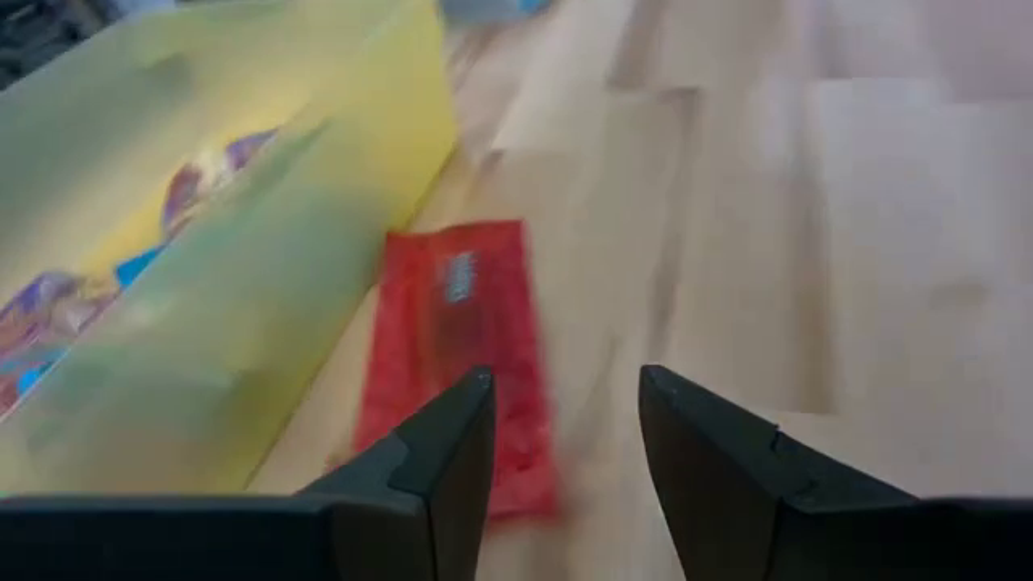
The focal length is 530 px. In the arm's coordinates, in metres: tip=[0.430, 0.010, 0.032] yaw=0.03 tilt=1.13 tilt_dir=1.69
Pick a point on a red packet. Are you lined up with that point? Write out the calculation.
Red packet: at (457, 323)
Going straight down, the gripper lands at: (586, 458)
Gap right in the picture ≈ -0.036 m
Gap up in the picture ≈ 0.045 m
Picture right, in the arm's axes = (cos(yaw), sin(yaw)) = (cos(0.03), sin(0.03)) = (1.000, 0.030)
Picture up, in the arm's axes = (-sin(yaw), cos(yaw)) = (-0.030, 1.000)
Move = gap right × picture right + gap up × picture up = -0.036 × (1.000, 0.030) + 0.045 × (-0.030, 1.000) = (-0.037, 0.044) m
Target = tip + move = (0.430, 0.010) + (-0.037, 0.044) = (0.393, 0.054) m
Length of the move = √((-0.037)² + 0.044²) = 0.057 m
Lined up (within 0.02 m)? 0.057 ≥ 0.02, so no
